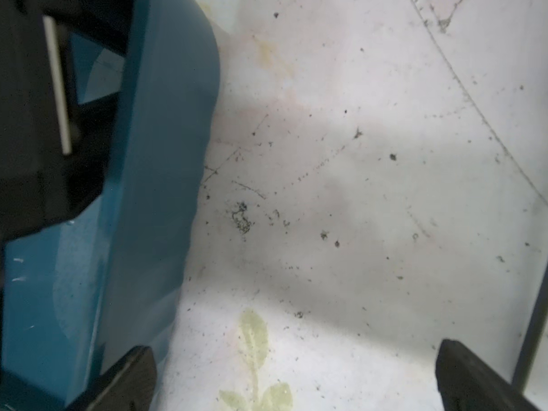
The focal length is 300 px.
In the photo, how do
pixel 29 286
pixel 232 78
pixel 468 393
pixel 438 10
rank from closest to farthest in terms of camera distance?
1. pixel 468 393
2. pixel 438 10
3. pixel 232 78
4. pixel 29 286

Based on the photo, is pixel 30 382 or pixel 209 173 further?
pixel 30 382

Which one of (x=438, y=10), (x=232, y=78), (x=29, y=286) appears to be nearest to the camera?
(x=438, y=10)

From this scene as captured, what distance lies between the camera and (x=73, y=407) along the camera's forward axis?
0.074 m

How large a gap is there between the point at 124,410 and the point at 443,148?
0.437ft

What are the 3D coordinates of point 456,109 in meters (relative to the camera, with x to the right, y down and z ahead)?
(0.073, -0.036, 0.114)

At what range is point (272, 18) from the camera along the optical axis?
5.24 inches

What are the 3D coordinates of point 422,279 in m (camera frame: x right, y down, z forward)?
(0.061, 0.028, 0.122)

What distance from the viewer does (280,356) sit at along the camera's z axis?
14.1 cm

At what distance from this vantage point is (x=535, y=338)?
0.110 m

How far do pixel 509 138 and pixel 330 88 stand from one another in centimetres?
7.2

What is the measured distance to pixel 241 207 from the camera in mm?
142

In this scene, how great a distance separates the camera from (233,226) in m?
0.144

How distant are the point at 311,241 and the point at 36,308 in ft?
0.511

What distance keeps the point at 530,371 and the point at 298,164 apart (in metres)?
0.117

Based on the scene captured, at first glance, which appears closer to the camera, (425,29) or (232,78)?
(425,29)

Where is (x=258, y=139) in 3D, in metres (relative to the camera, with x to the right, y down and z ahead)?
(-0.007, -0.028, 0.138)

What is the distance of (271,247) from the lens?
13.9 cm

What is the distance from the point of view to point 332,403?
5.32 inches

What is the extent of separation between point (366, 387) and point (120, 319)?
10.1cm

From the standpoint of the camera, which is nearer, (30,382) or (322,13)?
(322,13)

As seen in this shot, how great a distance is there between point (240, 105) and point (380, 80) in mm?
63

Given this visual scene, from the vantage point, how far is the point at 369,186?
0.125 m
